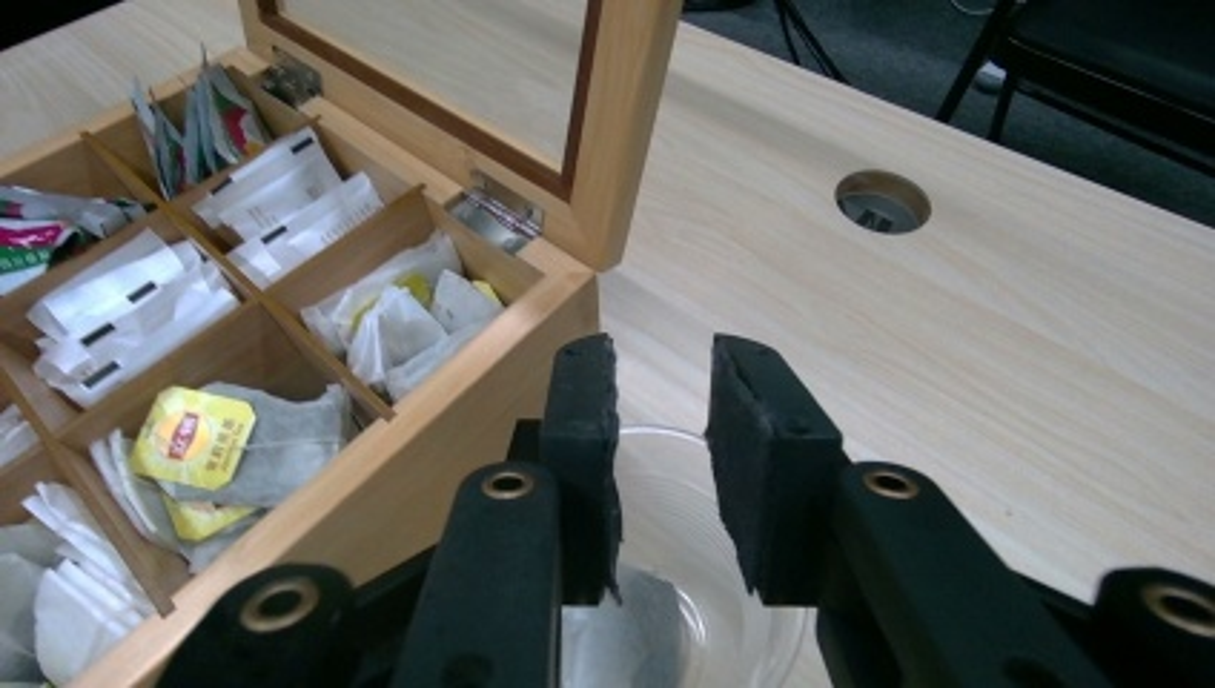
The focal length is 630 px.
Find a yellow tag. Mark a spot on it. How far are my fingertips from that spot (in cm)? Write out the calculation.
Where the fingertips would meet: pixel (655, 379), depth ≈ 11.2 cm
Yellow tag: pixel (196, 431), depth ≈ 19.3 cm
Forward = object depth - fingertip depth = 19.3 - 11.2 = 8.1 cm
Right of the fingertips ≈ -13.7 cm
Down from the fingertips ≈ 2.1 cm
Straight-line distance = √(forward² + right² + down²) = √(8.1² + (-13.7)² + 2.1²) = 16.1 cm
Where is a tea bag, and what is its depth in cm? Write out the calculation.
Position in the image: (302, 428)
Edges: (252, 506), (255, 391)
Size in pixels = √((255 - 252)² + (506 - 391)²) = 115 px
Physical size ≈ 3.6 cm
Distance = focal length × physical size / size in pixels = 630 × 3.6 / 115 = 19.7 cm
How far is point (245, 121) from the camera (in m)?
0.285
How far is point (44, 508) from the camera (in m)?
0.173
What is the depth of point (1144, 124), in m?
0.771
